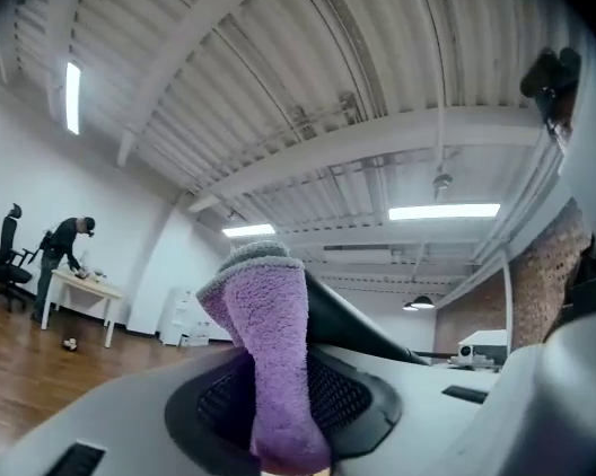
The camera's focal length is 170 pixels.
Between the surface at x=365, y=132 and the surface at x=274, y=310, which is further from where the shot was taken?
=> the surface at x=365, y=132
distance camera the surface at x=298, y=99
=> 1.4 metres
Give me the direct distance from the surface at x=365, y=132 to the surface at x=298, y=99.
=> 0.7 metres
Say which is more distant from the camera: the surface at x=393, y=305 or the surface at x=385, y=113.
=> the surface at x=393, y=305
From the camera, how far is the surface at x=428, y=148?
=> 1.5 metres
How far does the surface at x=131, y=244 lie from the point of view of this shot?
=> 2.1 metres
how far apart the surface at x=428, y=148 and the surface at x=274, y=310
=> 2.2 metres
